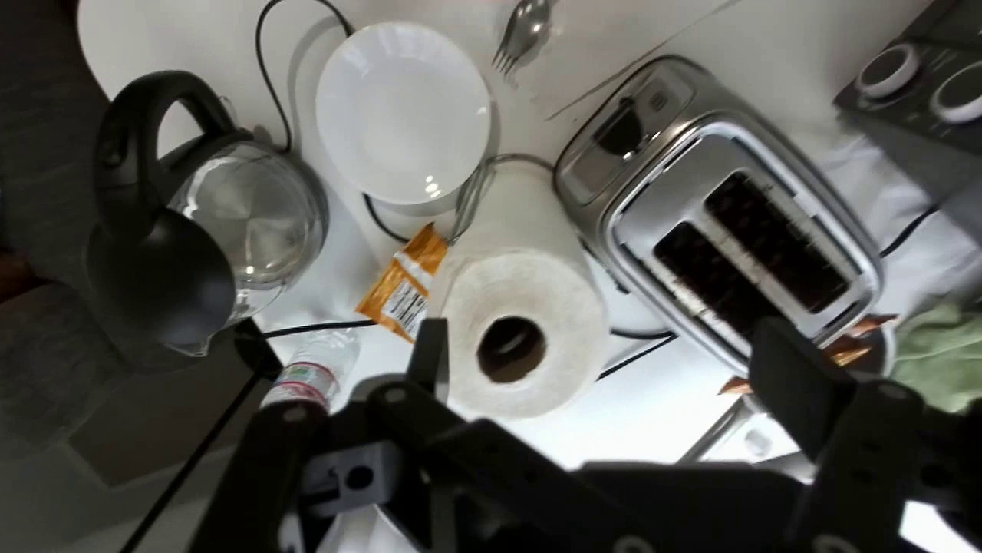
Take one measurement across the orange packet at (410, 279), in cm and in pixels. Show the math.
Real size ~ 12.0 cm
Edge pixels: (384, 326), (437, 234)
Size in the image = sqrt((437 - 384)**2 + (326 - 234)**2) = 106 px
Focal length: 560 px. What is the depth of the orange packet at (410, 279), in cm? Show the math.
Distance = focal length * real size / size in the image = 560 * 12.0 / 106 = 63.4 cm
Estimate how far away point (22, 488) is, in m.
1.657
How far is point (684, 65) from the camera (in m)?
0.493
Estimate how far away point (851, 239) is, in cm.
40.6
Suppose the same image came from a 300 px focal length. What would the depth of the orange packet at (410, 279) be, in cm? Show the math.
Distance = focal length * real size / size in the image = 300 * 12.0 / 106 = 34.0 cm
